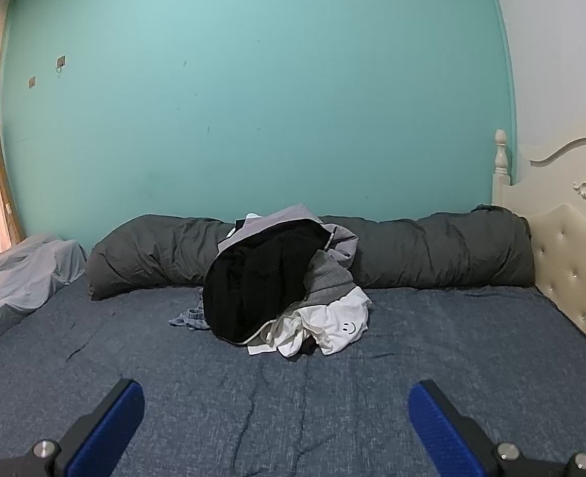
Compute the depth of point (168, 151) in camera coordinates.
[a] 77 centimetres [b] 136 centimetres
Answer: b
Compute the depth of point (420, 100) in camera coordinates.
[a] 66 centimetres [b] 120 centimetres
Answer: b
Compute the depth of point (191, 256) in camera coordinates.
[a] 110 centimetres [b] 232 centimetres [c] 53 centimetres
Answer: a
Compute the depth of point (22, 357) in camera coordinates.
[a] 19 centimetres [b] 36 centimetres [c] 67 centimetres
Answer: c
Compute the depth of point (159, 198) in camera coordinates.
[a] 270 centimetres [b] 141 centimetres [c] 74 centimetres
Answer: b
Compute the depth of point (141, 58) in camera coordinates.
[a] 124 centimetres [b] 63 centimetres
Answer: a
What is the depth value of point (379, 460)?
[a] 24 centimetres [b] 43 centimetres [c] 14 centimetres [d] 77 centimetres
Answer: b
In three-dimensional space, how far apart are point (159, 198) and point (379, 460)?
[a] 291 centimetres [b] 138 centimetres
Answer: b
